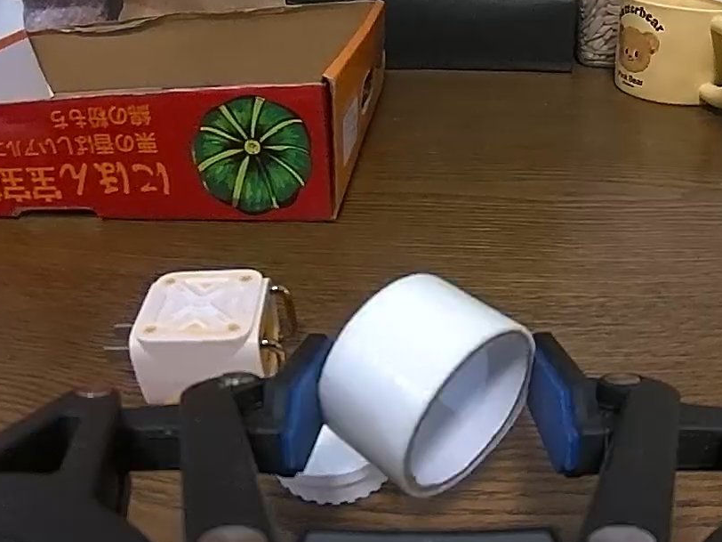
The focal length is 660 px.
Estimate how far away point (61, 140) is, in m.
0.30
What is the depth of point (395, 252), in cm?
29.6
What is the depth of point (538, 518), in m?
0.16
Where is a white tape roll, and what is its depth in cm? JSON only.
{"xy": [429, 392], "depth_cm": 11.2}
